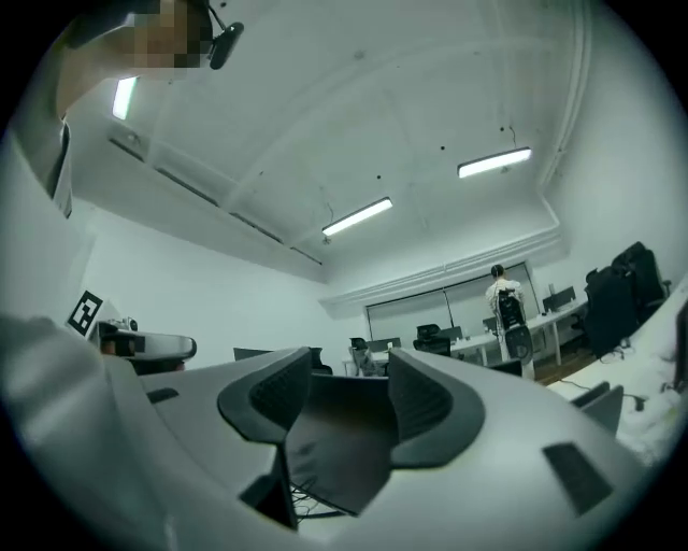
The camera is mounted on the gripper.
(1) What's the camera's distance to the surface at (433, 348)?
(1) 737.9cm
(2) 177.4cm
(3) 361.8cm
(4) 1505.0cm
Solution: (2)
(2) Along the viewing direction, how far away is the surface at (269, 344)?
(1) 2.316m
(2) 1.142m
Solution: (1)
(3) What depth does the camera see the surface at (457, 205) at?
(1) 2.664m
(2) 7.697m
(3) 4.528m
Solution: (1)
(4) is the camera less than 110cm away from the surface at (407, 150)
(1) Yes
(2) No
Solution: (2)
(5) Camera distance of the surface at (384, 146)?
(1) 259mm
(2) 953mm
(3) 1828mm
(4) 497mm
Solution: (3)
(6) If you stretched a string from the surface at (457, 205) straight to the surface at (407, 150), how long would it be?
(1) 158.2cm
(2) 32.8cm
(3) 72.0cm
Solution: (1)
